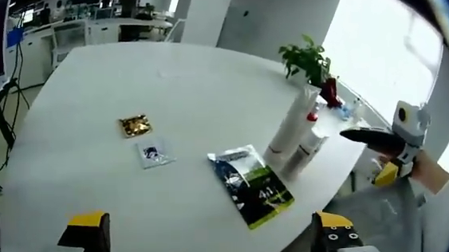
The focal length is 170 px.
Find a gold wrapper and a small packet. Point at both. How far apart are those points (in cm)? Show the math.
Gold wrapper: at (137, 125), depth ≈ 33.3 cm
Small packet: at (155, 153), depth ≈ 29.5 cm
Offset in the image plane ≈ 7.7 cm
Depth offset = 33.3 - 29.5 = 3.8 cm
Distance = sqrt(offset in the image plane^2 + depth offset^2) = sqrt(7.7^2 + 3.8^2) = 8.6 cm
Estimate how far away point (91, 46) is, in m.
0.69
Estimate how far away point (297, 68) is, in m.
0.90
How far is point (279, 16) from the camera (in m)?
2.17
